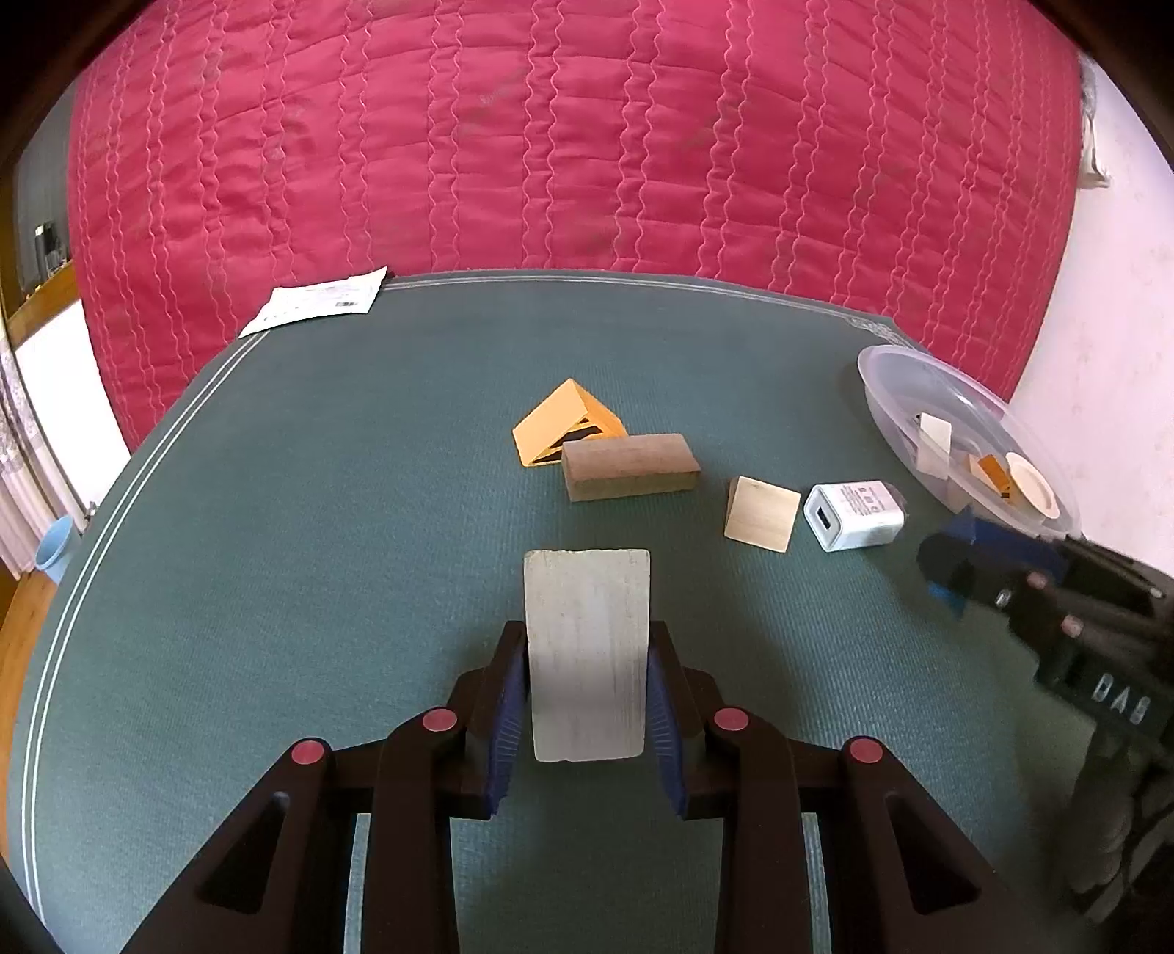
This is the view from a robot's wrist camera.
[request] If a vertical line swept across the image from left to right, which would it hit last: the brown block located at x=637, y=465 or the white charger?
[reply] the white charger
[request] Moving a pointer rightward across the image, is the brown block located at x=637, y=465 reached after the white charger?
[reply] no
